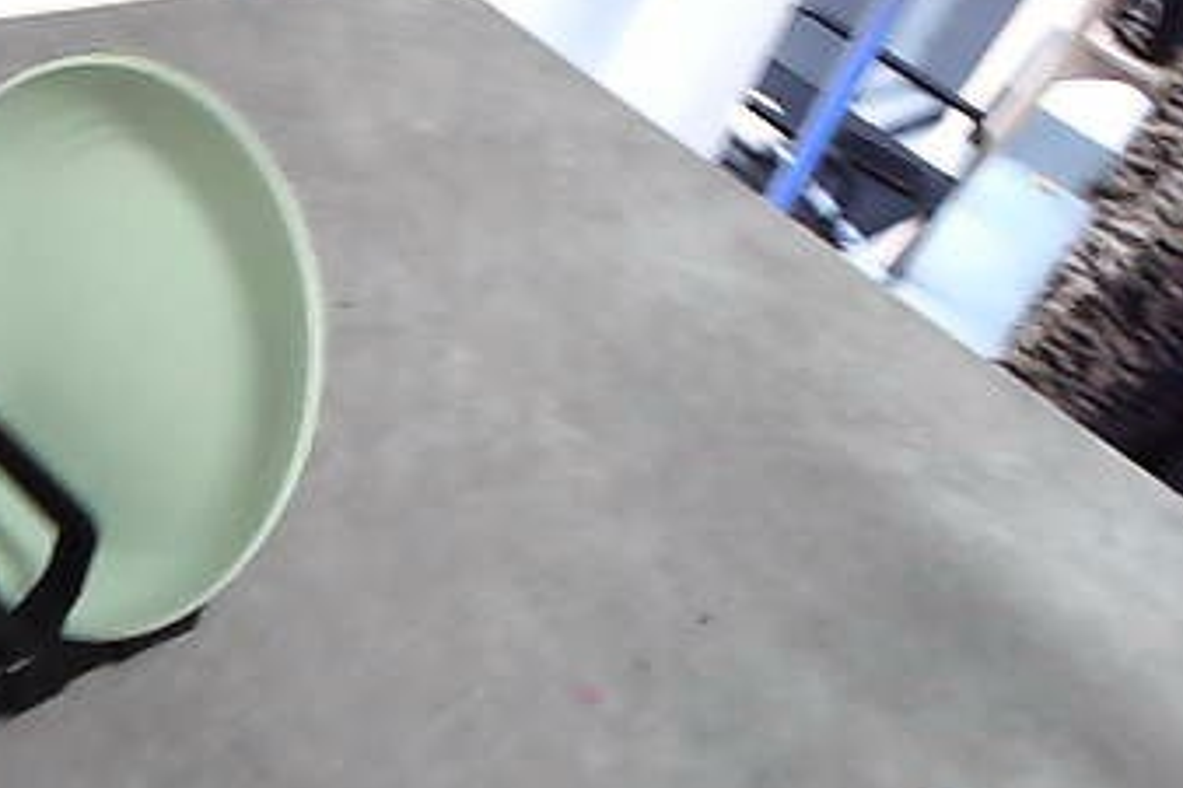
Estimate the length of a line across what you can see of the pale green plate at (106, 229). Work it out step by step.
Actual size ~ 19.3 cm
Opposite edges: (37, 68), (242, 563)
Apparent size = sqrt((242 - 37)**2 + (563 - 68)**2) = 536 px
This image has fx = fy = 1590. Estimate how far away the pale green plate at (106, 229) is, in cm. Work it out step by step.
Distance = focal length * actual size / apparent size = 1590 * 19.3 / 536 = 57.3 cm
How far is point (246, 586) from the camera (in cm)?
65.5
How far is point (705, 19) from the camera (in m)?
1.595
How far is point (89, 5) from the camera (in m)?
0.978
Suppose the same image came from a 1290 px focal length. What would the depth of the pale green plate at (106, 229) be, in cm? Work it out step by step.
Distance = focal length * actual size / apparent size = 1290 * 19.3 / 536 = 46.4 cm
